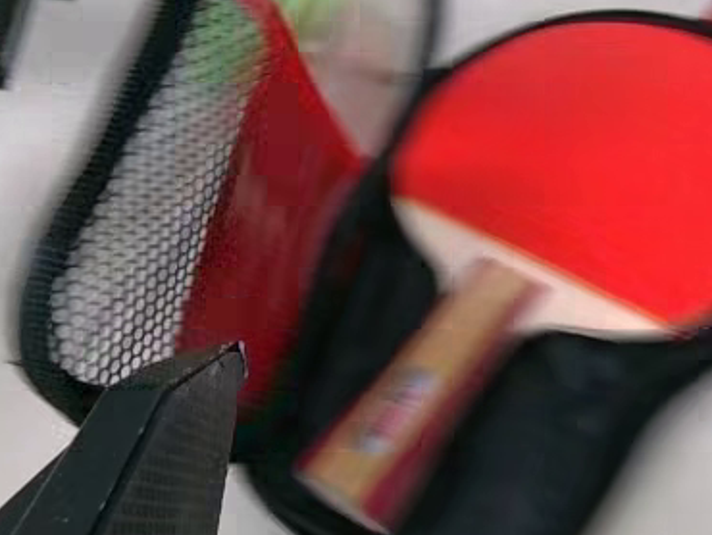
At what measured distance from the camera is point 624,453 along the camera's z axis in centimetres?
24.1

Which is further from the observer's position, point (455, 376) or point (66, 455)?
point (455, 376)

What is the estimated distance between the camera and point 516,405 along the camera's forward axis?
25.4 centimetres

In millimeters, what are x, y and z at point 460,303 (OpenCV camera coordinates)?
(39, 13, 279)

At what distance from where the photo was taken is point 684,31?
34.2cm

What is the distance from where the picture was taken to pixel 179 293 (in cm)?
17.3

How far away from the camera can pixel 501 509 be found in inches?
9.26

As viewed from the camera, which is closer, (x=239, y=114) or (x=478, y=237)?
(x=239, y=114)

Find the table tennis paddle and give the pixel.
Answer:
(614,162)

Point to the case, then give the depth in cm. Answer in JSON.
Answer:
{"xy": [576, 472], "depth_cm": 23.9}

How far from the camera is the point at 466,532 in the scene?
0.763ft

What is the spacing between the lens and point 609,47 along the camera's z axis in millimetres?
342

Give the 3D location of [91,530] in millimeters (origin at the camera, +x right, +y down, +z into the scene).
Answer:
(-22, 22, 63)

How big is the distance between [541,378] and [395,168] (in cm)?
10.9

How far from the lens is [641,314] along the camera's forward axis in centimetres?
26.9

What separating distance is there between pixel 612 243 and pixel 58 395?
0.212m

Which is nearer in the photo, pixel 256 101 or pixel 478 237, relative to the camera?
pixel 256 101

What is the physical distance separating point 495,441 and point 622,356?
56mm

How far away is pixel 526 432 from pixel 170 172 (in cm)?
14.8
